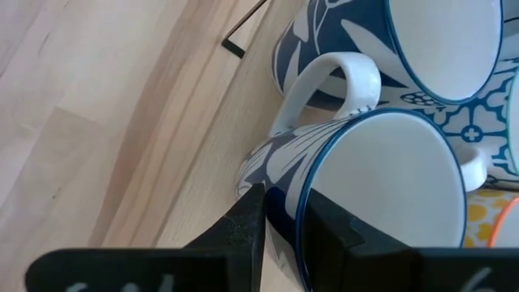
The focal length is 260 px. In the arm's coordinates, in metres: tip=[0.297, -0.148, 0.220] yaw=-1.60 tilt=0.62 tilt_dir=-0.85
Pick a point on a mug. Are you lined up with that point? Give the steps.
Mug: at (431, 47)
Going straight down, the gripper lands at: (216, 179)
Offset right in the image: about 0.077 m
Offset up in the image: about 0.069 m
Image right, in the arm's axes = (cos(yaw), sin(yaw)) = (cos(-1.60), sin(-1.60)) = (-0.029, -1.000)
Image up, in the arm's axes = (-sin(yaw), cos(yaw)) = (1.000, -0.029)
Move = offset right * image right + offset up * image up = 0.077 * (-0.029, -1.000) + 0.069 * (1.000, -0.029) = (0.067, -0.079) m
New position = tip + move = (0.297, -0.148) + (0.067, -0.079) = (0.364, -0.227) m
Length of the move = sqrt(0.067^2 + (-0.079)^2) = 0.104 m
Lined up (within 0.02 m)? 0.104 >= 0.02, so no
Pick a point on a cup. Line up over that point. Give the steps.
Cup: at (492, 209)
Going straight down, the gripper lands at: (216, 179)
Offset right in the image: about 0.115 m
Offset up in the image: about -0.014 m
Image right, in the arm's axes = (cos(yaw), sin(yaw)) = (cos(-1.60), sin(-1.60)) = (-0.029, -1.000)
Image up, in the arm's axes = (-sin(yaw), cos(yaw)) = (1.000, -0.029)
Move = offset right * image right + offset up * image up = 0.115 * (-0.029, -1.000) + (-0.014) * (1.000, -0.029) = (-0.017, -0.115) m
New position = tip + move = (0.297, -0.148) + (-0.017, -0.115) = (0.280, -0.263) m
Length of the move = sqrt((-0.017)^2 + (-0.115)^2) = 0.116 m
Lined up before moving (within 0.02 m)? 0.116 >= 0.02, so no
